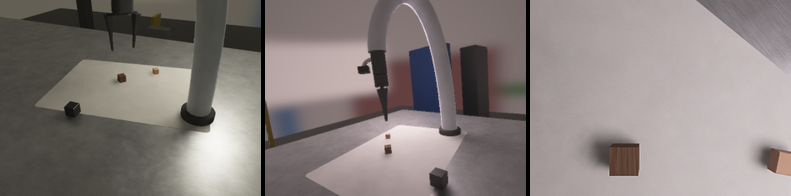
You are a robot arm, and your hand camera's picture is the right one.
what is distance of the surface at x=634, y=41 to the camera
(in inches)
It's roughly 10.9 inches from the lens.

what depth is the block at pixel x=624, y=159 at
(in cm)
Close to 25.2 centimetres.

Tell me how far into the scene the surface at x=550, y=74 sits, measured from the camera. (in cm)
27.4 centimetres from the camera.

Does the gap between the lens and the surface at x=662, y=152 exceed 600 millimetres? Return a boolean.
False

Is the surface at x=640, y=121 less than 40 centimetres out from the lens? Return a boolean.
True

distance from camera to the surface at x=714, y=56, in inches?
The surface at x=714, y=56 sits about 11.0 inches away.

